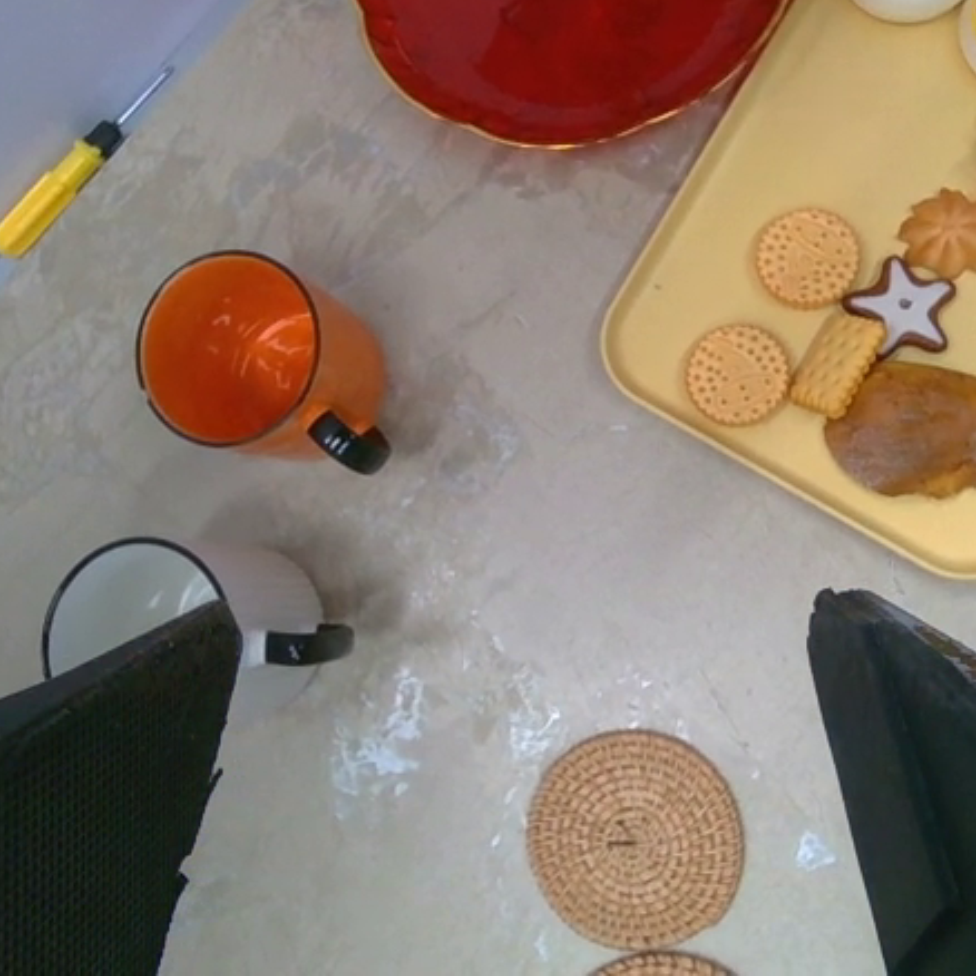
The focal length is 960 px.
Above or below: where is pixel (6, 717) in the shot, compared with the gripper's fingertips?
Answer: Below.
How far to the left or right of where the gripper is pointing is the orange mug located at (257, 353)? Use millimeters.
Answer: 162 millimeters to the left.
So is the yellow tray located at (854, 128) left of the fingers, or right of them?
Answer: Right.
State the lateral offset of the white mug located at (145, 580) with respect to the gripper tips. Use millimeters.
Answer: 185 millimeters to the left.
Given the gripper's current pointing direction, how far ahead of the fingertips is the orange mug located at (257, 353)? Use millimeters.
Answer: 287 millimeters.
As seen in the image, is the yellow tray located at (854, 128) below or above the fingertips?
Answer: Above.
